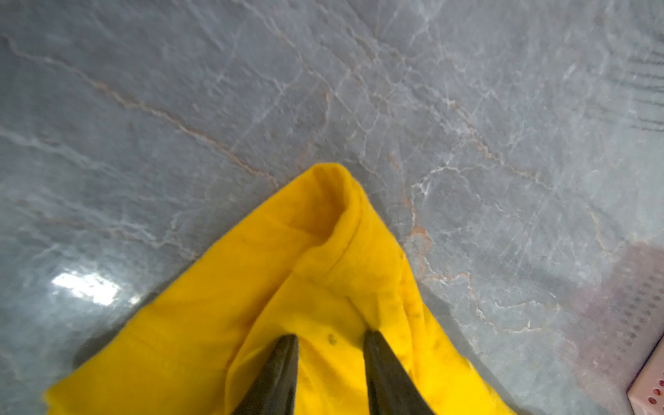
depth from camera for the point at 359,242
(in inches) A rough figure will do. It's about 3 inches away.
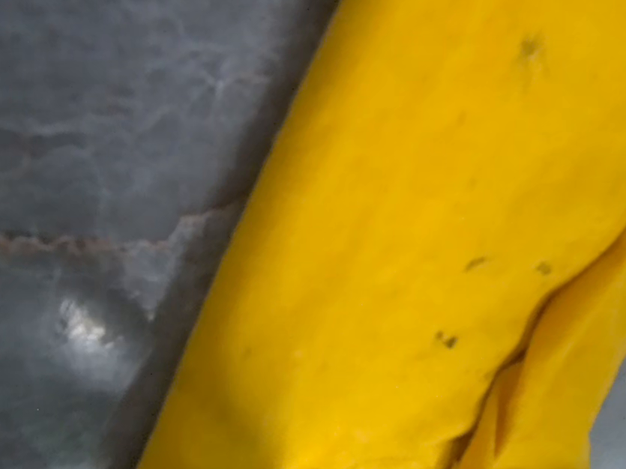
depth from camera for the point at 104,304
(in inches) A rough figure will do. It's about 3 inches away.
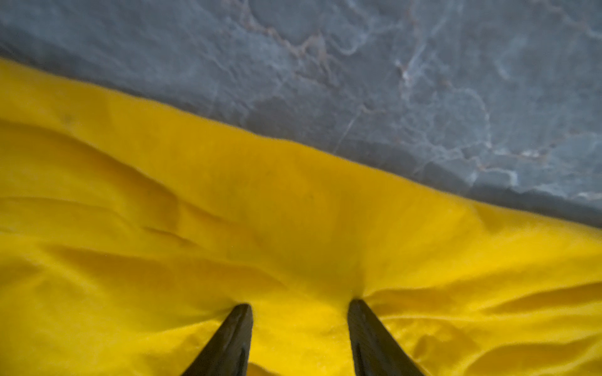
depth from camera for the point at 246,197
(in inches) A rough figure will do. It's about 3 inches away.
